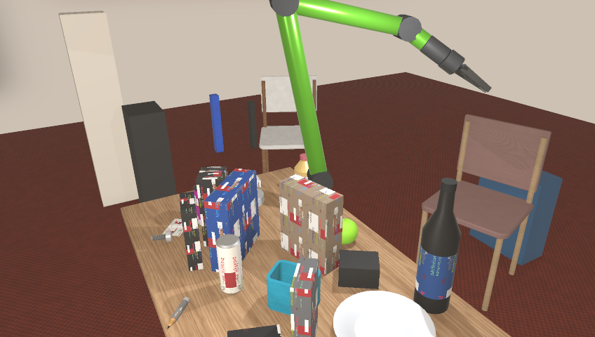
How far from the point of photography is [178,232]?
123.0 centimetres

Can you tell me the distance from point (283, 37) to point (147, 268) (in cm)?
66.9

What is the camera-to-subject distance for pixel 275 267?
3.134 feet

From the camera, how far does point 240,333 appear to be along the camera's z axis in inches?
32.06

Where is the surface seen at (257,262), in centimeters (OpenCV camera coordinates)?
(-10.3, 23.9, 110.4)

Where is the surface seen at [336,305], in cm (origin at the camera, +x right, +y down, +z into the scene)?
(8.6, 30.4, 95.9)

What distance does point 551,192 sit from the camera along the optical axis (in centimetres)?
236.1

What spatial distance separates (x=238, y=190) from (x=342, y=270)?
30.6 centimetres

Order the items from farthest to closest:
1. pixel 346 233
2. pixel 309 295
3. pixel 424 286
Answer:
1. pixel 346 233
2. pixel 424 286
3. pixel 309 295

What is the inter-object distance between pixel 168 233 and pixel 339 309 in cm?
52.5

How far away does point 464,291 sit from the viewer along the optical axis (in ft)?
7.582

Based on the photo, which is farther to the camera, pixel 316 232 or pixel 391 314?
pixel 316 232

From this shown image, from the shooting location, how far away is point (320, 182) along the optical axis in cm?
123.7

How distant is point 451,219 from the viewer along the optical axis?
0.854 metres

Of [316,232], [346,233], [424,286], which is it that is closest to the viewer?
[424,286]

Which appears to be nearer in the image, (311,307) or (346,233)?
(311,307)

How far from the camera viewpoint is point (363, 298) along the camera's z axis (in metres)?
0.956

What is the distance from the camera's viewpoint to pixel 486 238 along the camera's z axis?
2.678m

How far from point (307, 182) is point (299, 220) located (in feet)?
0.304

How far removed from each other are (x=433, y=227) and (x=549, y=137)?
156.0cm

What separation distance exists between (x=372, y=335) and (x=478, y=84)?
75.0 cm

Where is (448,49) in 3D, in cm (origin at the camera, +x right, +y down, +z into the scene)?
(41.8, -33.0, 120.1)

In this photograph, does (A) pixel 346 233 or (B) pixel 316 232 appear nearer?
(B) pixel 316 232
